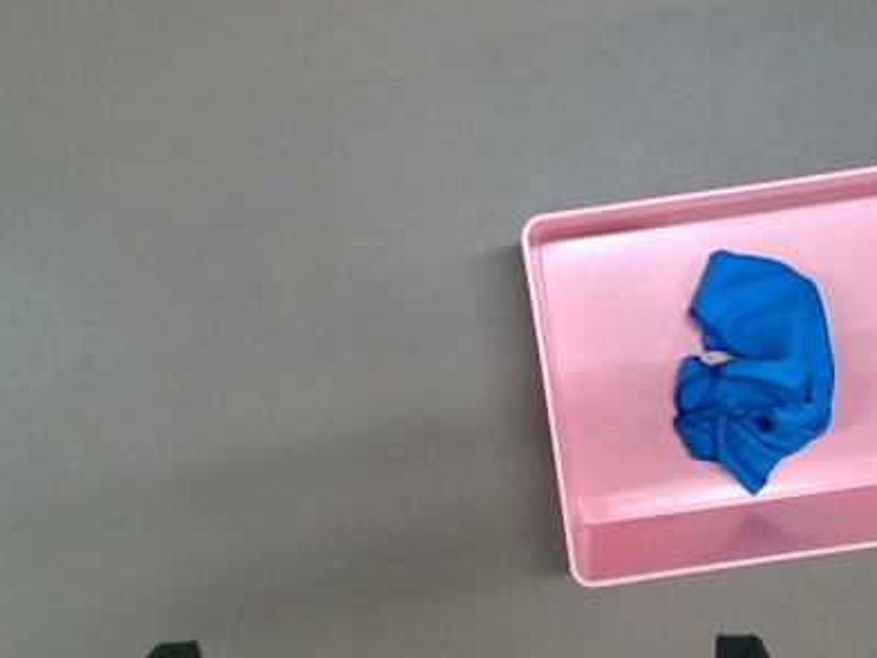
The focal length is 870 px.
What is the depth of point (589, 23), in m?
0.628
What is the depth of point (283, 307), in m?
0.651
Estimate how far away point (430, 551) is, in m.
0.664
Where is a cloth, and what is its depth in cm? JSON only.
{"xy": [752, 408], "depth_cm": 61.0}
